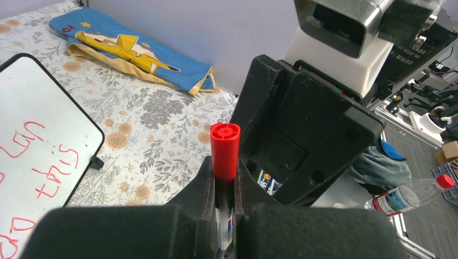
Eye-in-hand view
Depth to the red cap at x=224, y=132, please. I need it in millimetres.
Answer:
Roughly 100 millimetres
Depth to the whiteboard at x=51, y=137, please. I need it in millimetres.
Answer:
Roughly 383 millimetres
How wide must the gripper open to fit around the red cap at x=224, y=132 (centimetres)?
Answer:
Roughly 1.1 centimetres
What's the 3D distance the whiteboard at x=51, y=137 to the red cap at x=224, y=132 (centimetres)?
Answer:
Roughly 40.9 centimetres
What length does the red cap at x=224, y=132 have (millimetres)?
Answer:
Roughly 26 millimetres
